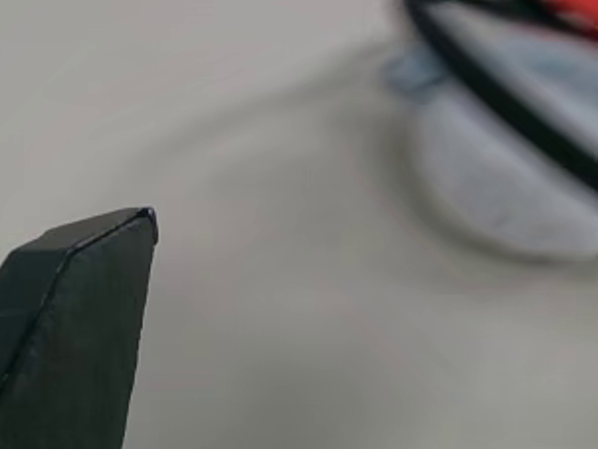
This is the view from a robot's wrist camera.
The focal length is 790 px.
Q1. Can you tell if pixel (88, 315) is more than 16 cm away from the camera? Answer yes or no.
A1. no

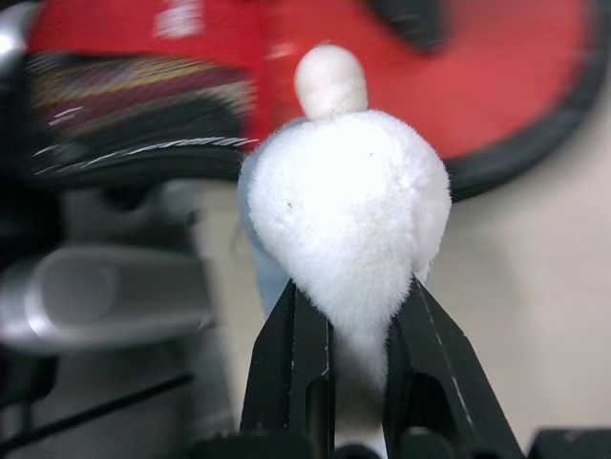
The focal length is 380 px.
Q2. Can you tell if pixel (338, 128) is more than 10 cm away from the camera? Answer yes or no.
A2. no

